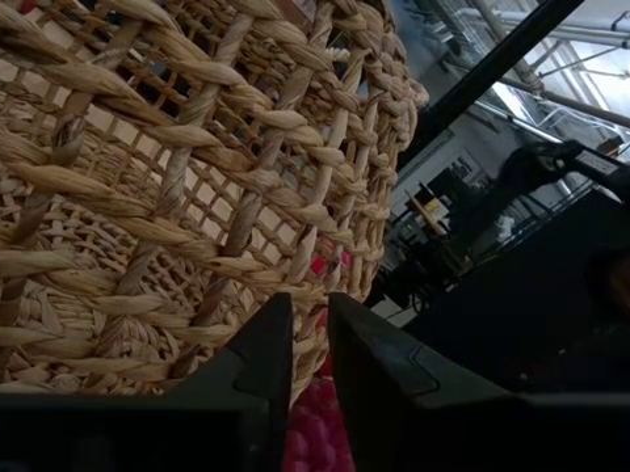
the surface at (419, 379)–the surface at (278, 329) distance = 2.8 centimetres
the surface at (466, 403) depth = 5.7 centimetres
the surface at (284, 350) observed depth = 7.2 centimetres
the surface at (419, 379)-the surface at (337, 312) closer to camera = the surface at (419, 379)
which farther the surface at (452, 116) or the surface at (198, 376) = the surface at (452, 116)
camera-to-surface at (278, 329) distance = 8.1 centimetres
